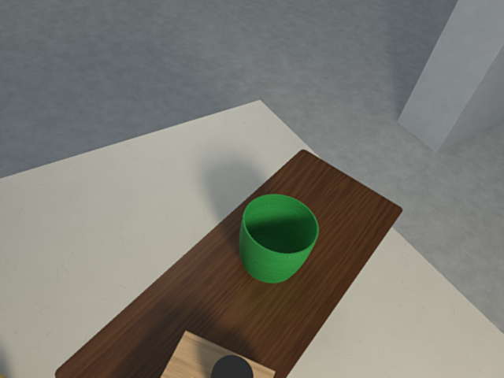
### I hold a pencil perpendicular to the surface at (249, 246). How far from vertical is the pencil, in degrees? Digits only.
88

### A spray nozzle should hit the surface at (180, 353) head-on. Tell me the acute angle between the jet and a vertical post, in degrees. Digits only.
0

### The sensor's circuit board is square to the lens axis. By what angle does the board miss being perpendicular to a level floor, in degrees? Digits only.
46

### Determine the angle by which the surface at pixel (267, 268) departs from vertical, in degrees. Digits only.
5

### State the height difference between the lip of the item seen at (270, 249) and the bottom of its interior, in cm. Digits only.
9.2

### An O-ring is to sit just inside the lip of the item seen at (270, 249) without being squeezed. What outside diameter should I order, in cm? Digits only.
11.6

